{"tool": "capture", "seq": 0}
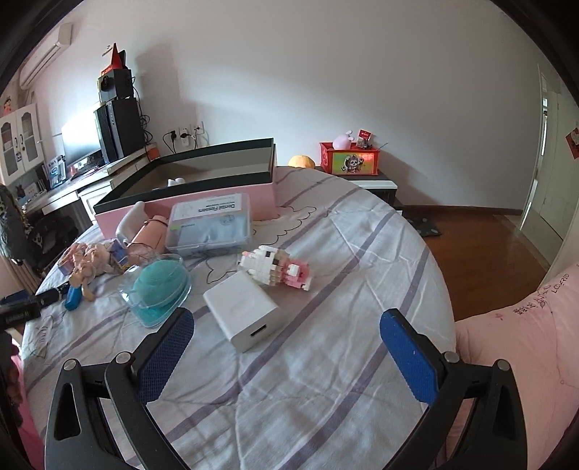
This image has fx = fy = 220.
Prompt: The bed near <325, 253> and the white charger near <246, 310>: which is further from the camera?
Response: the bed

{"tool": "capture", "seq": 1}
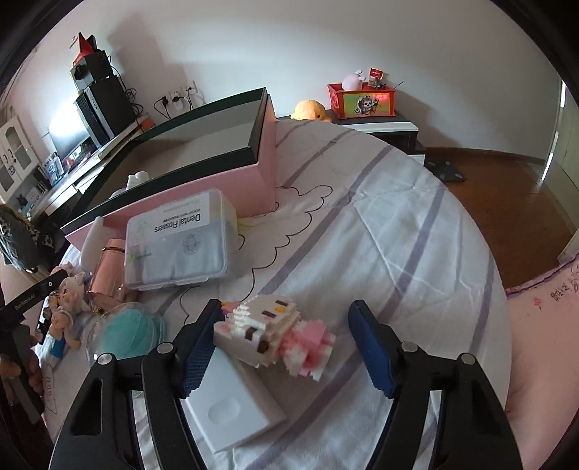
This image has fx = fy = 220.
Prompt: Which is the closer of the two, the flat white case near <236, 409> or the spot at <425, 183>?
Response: the flat white case near <236, 409>

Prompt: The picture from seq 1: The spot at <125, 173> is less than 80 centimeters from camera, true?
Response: yes

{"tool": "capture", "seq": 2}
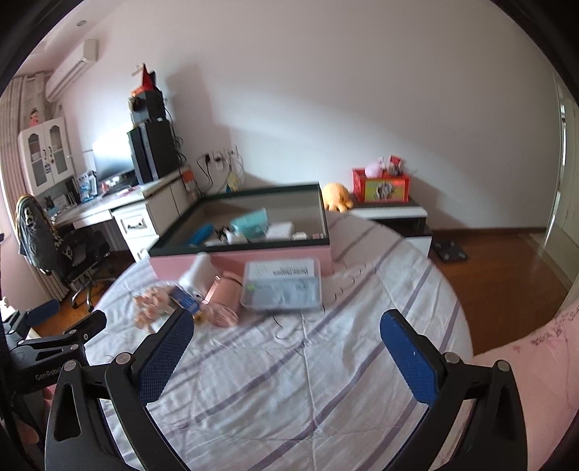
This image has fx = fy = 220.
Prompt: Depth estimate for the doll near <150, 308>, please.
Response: 23.5 centimeters

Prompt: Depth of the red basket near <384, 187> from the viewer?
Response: 117.1 centimeters

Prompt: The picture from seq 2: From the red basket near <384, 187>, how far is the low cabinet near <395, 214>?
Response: 19.0 centimeters

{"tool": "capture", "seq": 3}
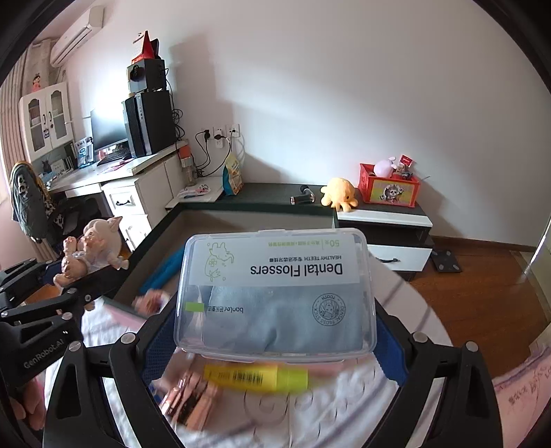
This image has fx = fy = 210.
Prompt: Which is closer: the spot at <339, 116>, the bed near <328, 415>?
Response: the bed near <328, 415>

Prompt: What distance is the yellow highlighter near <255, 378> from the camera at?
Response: 16.2 centimeters

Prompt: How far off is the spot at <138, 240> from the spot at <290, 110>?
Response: 115.7 centimeters

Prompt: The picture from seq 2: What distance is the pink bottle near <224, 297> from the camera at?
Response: 23.9 centimeters

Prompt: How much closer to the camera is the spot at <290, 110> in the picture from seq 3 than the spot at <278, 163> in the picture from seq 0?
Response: 27.2 centimeters

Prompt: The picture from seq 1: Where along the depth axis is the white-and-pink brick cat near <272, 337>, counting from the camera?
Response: 8.7 centimeters

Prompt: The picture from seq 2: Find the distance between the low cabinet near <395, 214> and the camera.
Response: 109.1 centimeters

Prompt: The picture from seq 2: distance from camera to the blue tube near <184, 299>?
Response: 26.8 centimeters

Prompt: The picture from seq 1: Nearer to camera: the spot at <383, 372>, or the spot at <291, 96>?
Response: the spot at <383, 372>

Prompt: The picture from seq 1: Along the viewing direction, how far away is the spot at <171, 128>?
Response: 31.3 centimeters

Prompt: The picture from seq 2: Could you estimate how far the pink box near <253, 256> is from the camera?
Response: 28.7 centimeters

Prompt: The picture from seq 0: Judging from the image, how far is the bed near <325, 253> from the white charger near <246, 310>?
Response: 9.9 centimeters

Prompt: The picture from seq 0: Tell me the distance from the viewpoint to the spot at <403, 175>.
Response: 142.3 centimeters

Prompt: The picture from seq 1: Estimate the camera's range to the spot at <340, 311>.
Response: 11.6 centimeters

